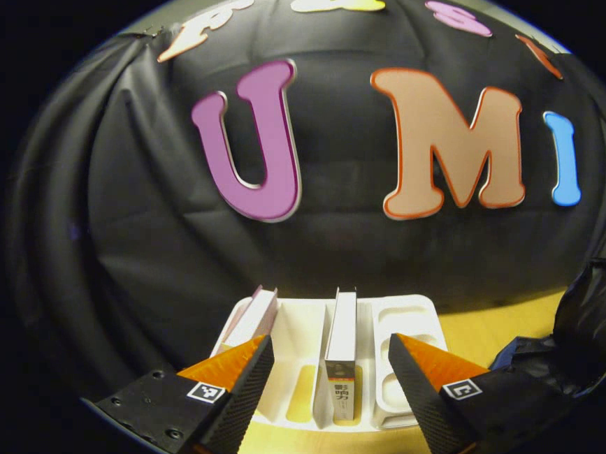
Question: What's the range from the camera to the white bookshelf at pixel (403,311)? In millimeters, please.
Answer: 289

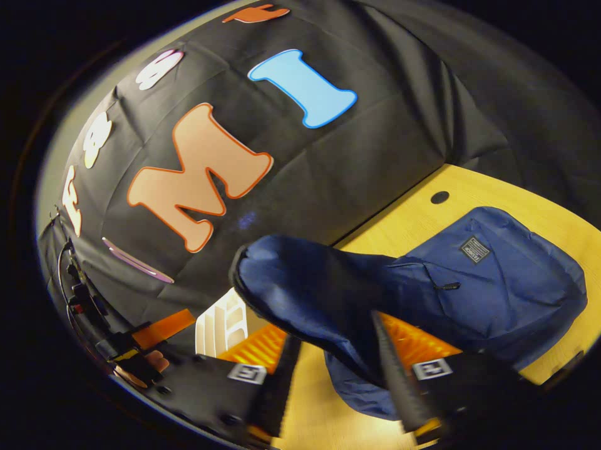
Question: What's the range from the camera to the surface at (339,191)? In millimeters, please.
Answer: 408

